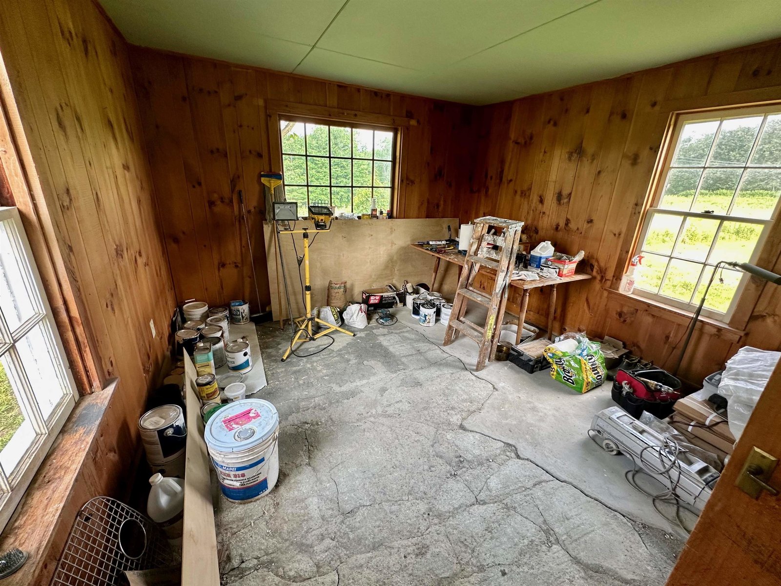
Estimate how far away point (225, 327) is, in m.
2.83
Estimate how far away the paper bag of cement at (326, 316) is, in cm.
333.4
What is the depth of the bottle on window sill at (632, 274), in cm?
278.3
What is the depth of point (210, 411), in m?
1.93
